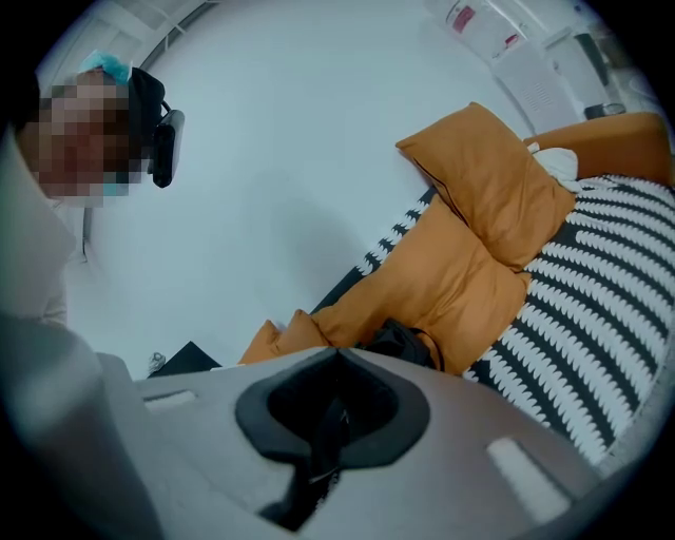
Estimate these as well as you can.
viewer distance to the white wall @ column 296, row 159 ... 49.3 cm
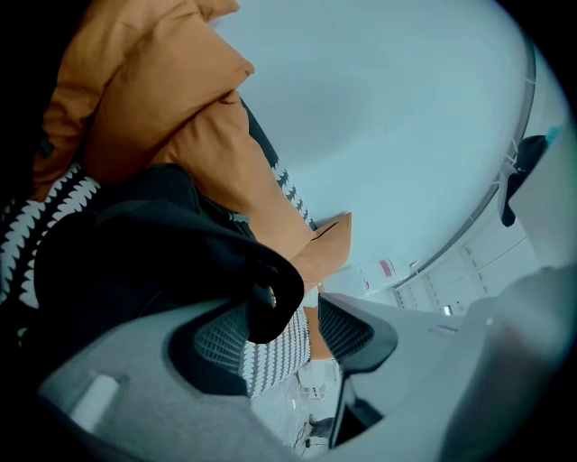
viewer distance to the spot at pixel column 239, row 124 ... 21.3 cm
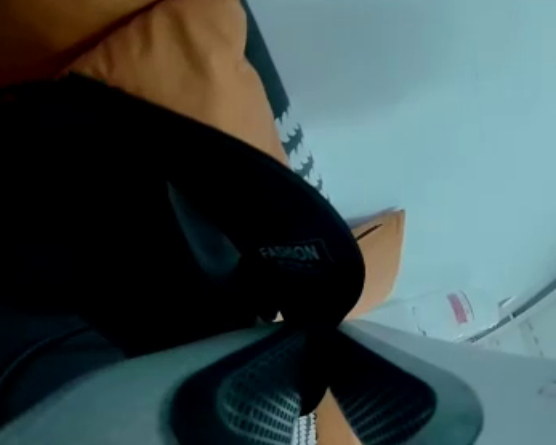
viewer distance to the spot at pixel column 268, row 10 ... 30.3 cm
